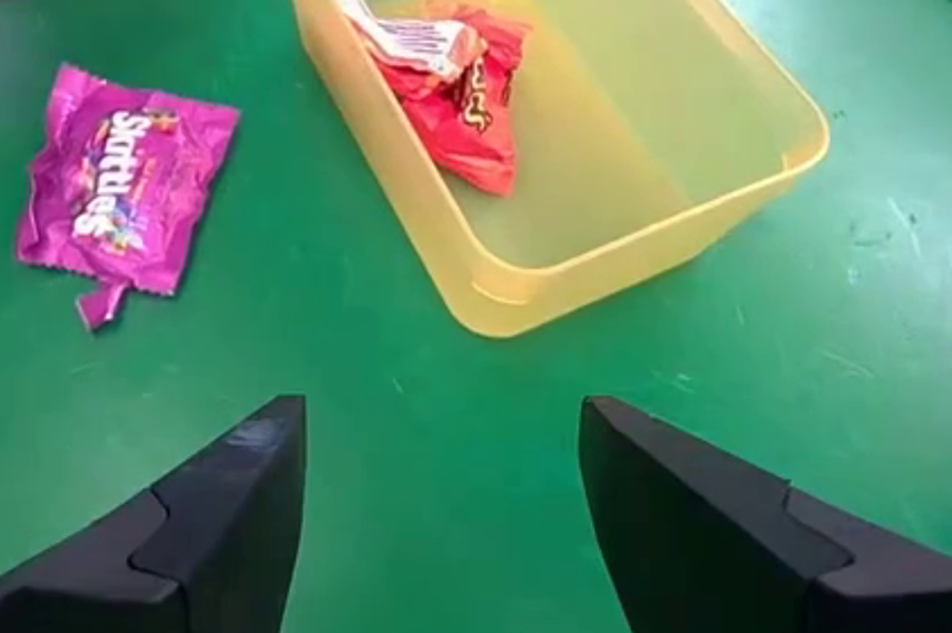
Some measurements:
(1) Which side of the image centre has room free of the translucent yellow bin at (x=670, y=123), right or left?
Solution: Left.
(2) If a pan meant to centre the magenta packet at (x=127, y=163) went the right way but far too far, which edge of the view would the magenta packet at (x=127, y=163) drift toward, right or left?
Solution: Right.
(3) To push the magenta packet at (x=127, y=163) out of the shot without it ever being centred, should the camera turn right or left?
Solution: Right.
